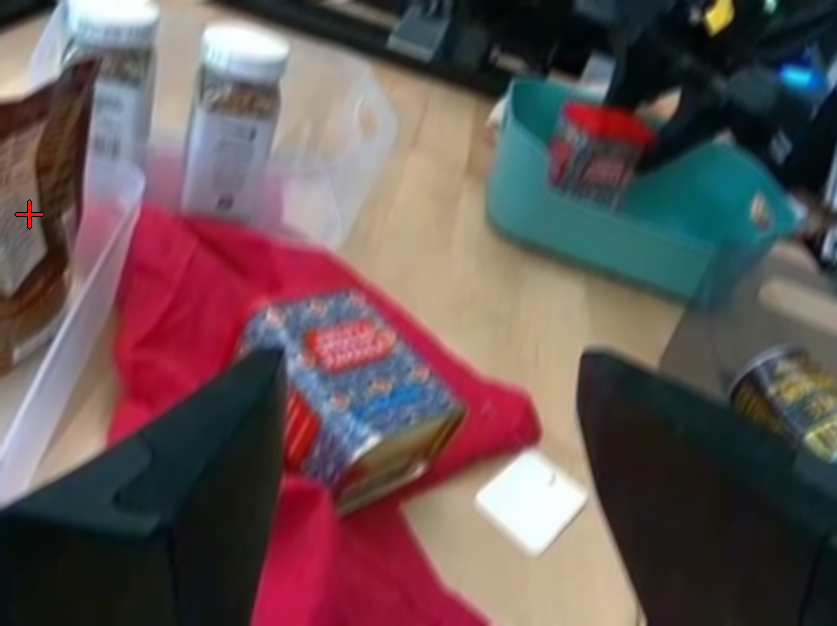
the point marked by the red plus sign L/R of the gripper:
left
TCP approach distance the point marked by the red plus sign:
17.1 cm
